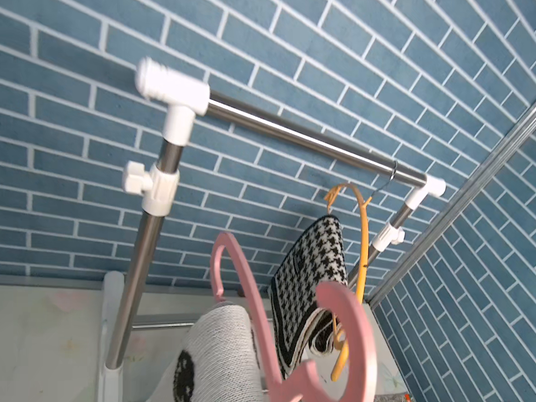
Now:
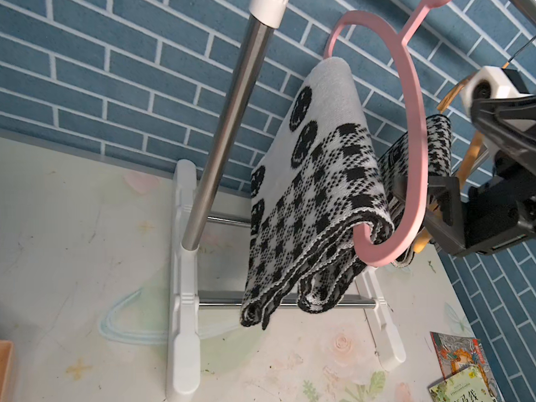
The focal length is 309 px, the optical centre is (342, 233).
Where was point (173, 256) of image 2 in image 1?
[98, 374]
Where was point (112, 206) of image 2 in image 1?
[35, 332]
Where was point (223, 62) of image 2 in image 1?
hidden
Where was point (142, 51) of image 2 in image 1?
[65, 192]
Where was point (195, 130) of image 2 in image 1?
[122, 244]
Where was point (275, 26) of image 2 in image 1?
[165, 213]
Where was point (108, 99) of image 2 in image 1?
[32, 231]
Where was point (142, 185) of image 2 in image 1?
[68, 303]
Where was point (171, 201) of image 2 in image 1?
[99, 314]
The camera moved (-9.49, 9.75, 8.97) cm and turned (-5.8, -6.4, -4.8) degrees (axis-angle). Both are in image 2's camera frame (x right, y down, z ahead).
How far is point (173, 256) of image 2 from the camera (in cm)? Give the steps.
Same point in image 1: (98, 374)
Lens distortion: small, but non-square pixels can throw off triangulation
Estimated depth: about 47.5 cm
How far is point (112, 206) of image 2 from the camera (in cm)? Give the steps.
Same point in image 1: (35, 332)
Lens distortion: small, but non-square pixels can throw off triangulation
Estimated depth: about 49.0 cm
